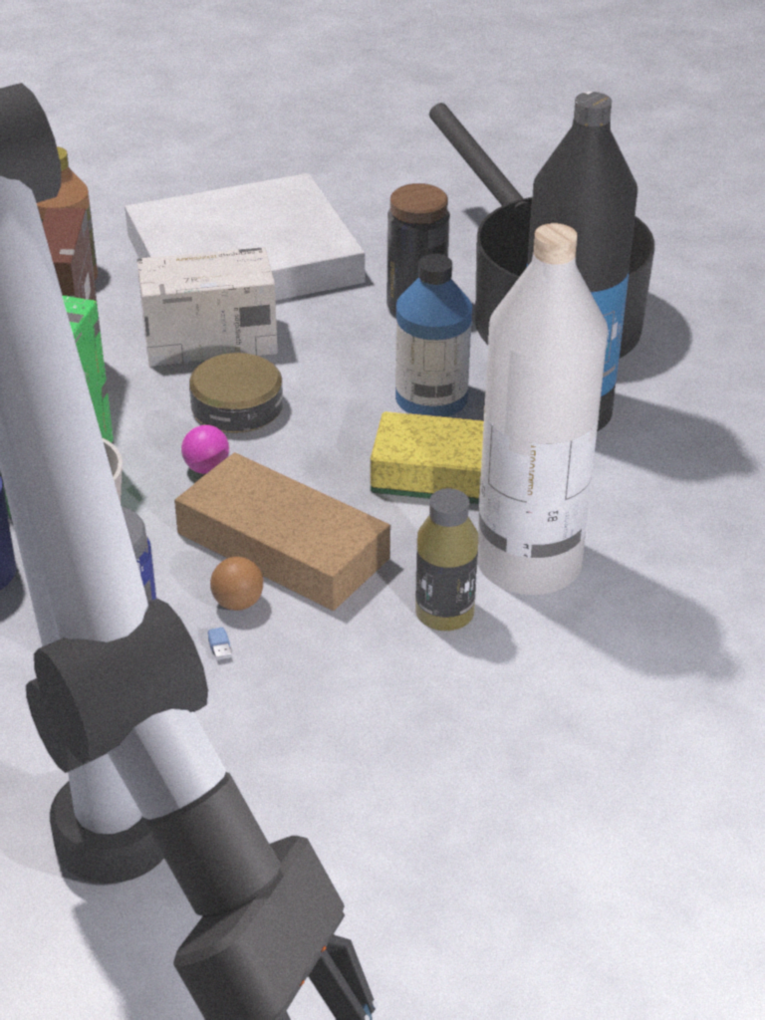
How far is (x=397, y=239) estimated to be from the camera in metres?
1.650

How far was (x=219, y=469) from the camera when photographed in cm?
146.5

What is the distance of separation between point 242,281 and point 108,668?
2.617ft

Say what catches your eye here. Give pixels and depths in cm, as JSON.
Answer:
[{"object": "plug", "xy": [219, 642], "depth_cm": 134.7}, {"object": "bottle", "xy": [433, 342], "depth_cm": 153.1}]

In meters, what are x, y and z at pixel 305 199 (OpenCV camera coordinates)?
(-0.081, -0.326, 1.817)

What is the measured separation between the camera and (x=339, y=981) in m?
0.958

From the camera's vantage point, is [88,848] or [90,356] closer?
[88,848]

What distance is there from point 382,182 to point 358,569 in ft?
2.188

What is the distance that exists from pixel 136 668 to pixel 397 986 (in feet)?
1.174

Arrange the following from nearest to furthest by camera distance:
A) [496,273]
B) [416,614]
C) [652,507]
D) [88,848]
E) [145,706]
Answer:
1. [145,706]
2. [88,848]
3. [416,614]
4. [652,507]
5. [496,273]

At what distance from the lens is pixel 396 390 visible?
1.596 m

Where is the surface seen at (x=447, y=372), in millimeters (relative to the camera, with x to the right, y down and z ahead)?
(59, -124, 1555)

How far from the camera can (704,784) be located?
4.105ft

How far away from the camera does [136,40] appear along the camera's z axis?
2194 millimetres

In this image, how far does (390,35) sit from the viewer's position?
2210mm

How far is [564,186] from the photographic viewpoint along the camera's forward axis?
4.653ft

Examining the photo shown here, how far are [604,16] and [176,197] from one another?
74.1 cm

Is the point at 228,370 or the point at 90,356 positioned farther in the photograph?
the point at 228,370
